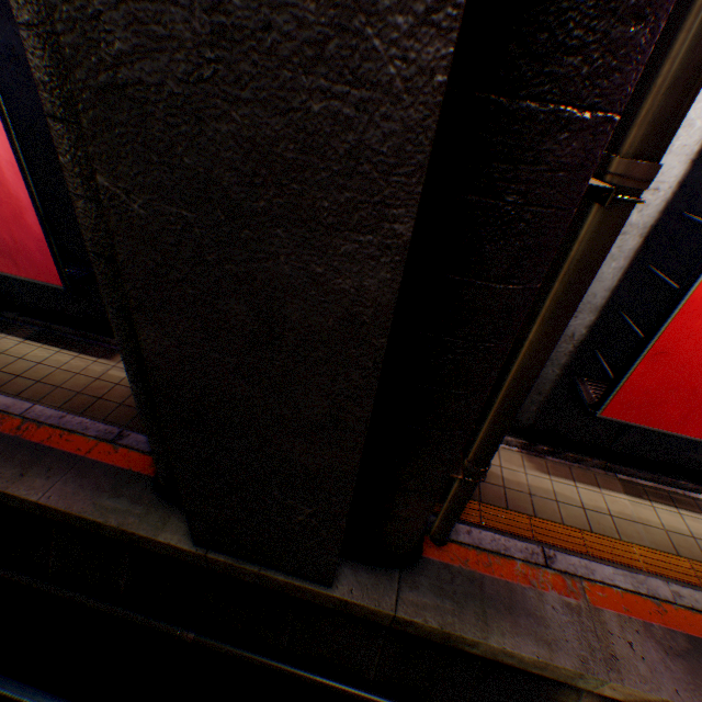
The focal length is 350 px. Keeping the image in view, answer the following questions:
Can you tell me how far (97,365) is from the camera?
5.67 meters

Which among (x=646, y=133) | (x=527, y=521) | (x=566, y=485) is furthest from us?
(x=566, y=485)

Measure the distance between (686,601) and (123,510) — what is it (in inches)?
247

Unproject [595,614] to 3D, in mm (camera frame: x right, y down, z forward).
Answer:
(2535, 2741, 3646)

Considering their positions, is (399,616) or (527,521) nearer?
(399,616)

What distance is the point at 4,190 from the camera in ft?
13.9

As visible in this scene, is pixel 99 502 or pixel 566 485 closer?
pixel 99 502

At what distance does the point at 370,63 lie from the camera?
1205 mm

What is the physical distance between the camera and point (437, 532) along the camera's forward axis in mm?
3955

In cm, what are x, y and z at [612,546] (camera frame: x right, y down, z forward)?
(317, 237, 425)

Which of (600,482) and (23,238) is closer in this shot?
(23,238)

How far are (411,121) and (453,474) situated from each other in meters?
2.93

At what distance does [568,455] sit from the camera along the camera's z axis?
206 inches

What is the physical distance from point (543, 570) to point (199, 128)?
5.05 metres

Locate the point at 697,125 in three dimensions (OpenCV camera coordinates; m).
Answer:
(3.04, -1.98, 3.08)

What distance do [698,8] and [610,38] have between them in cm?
60

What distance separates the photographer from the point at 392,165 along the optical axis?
1360 mm

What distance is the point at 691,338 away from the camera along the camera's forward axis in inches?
135

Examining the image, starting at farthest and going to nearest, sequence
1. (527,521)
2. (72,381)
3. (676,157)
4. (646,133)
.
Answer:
(72,381) → (527,521) → (676,157) → (646,133)

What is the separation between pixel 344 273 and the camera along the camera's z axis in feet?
5.41

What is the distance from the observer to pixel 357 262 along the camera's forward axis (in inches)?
63.3

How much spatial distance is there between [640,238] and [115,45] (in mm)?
4537

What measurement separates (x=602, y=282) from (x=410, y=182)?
3.67 m
